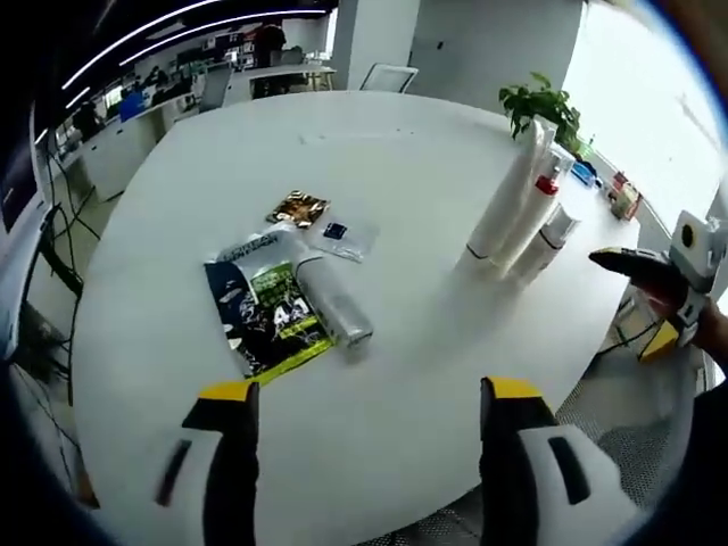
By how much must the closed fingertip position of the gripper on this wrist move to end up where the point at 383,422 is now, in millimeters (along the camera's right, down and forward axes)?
(15, 67, 38)

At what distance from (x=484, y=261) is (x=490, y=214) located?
0.202ft

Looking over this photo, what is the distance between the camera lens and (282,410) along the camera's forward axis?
0.520 feet

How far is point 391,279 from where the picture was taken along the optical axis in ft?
0.808

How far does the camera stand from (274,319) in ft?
0.659

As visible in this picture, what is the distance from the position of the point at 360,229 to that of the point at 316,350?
6.07 inches

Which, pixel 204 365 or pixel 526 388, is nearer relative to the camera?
pixel 526 388

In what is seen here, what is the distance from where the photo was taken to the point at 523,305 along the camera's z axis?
245 millimetres

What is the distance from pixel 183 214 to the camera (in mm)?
274

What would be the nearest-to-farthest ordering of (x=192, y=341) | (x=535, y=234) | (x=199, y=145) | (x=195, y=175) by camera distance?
(x=192, y=341) < (x=535, y=234) < (x=195, y=175) < (x=199, y=145)

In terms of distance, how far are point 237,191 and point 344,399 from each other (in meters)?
0.321

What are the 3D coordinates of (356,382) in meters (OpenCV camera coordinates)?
(-0.009, 0.089, 0.180)

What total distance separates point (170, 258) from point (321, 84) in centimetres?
337.1

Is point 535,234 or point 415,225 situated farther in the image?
point 415,225

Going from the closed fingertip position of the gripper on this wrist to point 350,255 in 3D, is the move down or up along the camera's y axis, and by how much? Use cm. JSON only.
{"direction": "up", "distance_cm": 6.9}

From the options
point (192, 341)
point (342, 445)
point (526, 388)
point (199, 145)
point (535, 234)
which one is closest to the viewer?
point (526, 388)

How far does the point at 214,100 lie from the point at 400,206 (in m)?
1.921

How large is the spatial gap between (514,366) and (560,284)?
0.580ft

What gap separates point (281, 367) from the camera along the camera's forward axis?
178mm

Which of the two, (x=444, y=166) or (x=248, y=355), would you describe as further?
(x=444, y=166)

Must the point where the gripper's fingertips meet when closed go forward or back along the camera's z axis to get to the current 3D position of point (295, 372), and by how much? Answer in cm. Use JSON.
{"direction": "forward", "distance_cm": 5.5}

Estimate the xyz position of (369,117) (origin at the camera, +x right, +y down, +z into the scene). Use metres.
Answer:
(0.002, -0.432, 0.569)

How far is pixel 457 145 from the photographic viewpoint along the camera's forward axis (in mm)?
527

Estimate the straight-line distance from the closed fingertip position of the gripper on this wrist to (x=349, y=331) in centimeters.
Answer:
5.2

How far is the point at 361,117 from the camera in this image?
22.13 inches

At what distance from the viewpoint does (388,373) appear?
188mm

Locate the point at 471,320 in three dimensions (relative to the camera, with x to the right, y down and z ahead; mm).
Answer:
(106, 49, 227)
